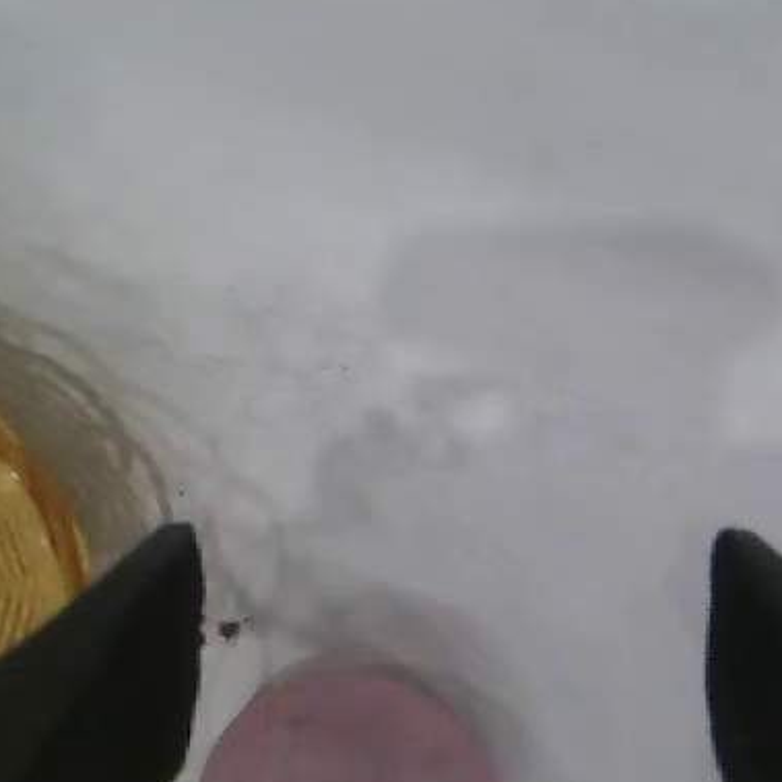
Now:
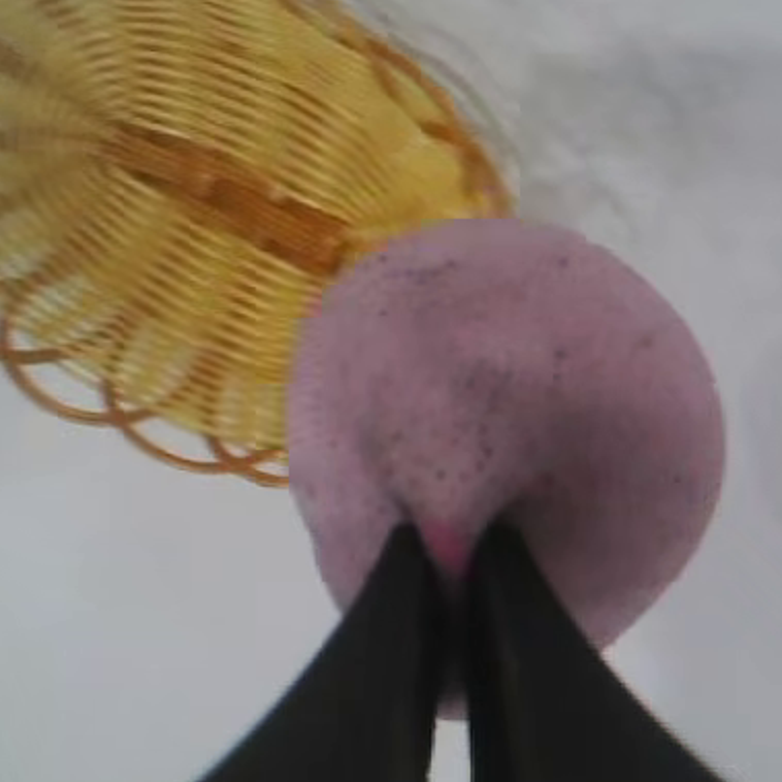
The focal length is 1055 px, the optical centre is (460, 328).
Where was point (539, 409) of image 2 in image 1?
out of view
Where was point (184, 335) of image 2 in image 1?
out of view
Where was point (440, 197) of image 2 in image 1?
[33, 521]
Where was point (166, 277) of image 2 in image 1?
out of view
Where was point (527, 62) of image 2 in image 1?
[142, 351]
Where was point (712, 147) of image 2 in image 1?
[346, 421]
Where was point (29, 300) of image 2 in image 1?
out of view
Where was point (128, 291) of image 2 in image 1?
out of view
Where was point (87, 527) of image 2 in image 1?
out of view
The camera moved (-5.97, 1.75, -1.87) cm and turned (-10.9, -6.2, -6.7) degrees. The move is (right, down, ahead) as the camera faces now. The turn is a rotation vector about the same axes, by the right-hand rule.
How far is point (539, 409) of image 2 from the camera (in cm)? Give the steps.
In image 1: out of view, so can't triangulate
Depth ≈ 11.7 cm
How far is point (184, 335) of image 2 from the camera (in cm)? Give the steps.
In image 1: out of view, so can't triangulate
Depth ≈ 27.1 cm
